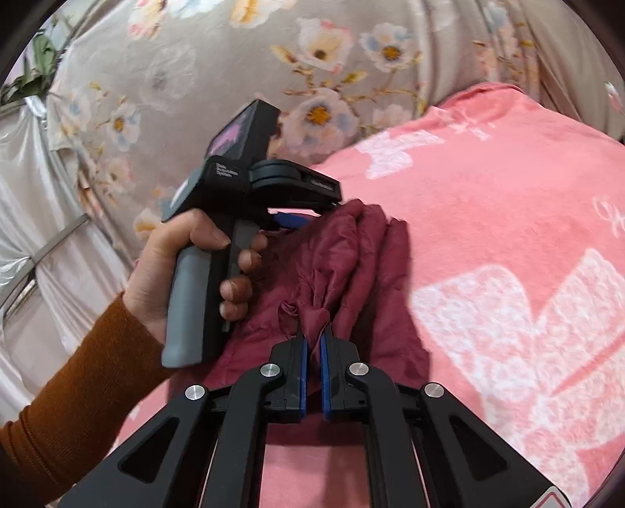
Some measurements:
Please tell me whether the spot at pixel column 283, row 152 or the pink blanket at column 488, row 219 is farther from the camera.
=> spot at pixel column 283, row 152
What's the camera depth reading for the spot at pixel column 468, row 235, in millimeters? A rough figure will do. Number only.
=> 238
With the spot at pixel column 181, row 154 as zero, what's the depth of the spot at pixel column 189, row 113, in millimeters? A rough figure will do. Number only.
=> -89
